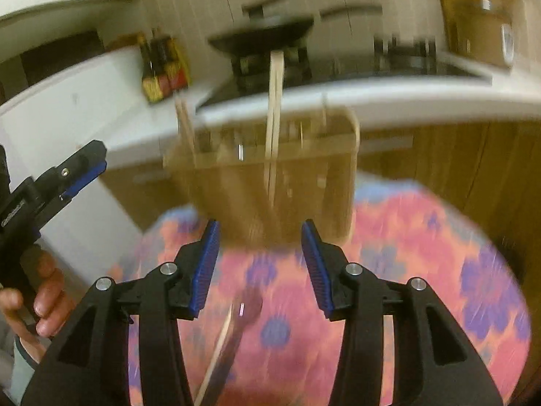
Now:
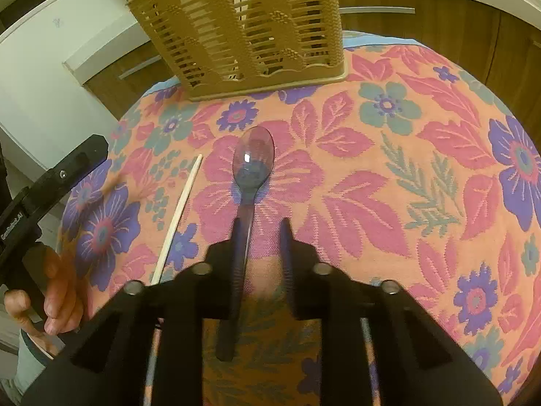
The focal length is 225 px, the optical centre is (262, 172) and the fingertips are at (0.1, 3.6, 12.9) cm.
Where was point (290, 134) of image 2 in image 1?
[301, 292]
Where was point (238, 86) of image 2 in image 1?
[261, 241]
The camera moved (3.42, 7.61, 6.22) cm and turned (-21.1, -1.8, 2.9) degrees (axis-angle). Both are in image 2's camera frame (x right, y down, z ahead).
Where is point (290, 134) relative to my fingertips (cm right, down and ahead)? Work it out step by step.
Same point in image 1: (301, 292)
Lens distortion: too large to triangulate
Estimated depth ≈ 18.1 cm
Right of the camera = (x - centre x) × depth / focal length = (290 - 262) × 18.1 / 225 = 2.3 cm
Down from the camera = (y - centre y) × depth / focal length = (134 - 172) × 18.1 / 225 = -3.1 cm
From the fingertips = (right, down, depth) - fingertips = (2.3, -3.1, 18.1) - (0.1, 3.6, 12.9) = (2.2, -6.7, 5.2) cm
Would closing now pinch that exact spot? no
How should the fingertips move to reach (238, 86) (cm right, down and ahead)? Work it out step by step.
Same point in image 1: (261, 241)
Lens distortion: too large to triangulate
Estimated depth ≈ 22.3 cm
Right of the camera ≈ -2.5 cm
Down from the camera ≈ -9.1 cm
From the fingertips = (right, down, depth) - fingertips = (-2.5, -9.1, 22.3) - (0.1, 3.6, 12.9) = (-2.6, -12.7, 9.4) cm
Would closing now pinch that exact spot? no
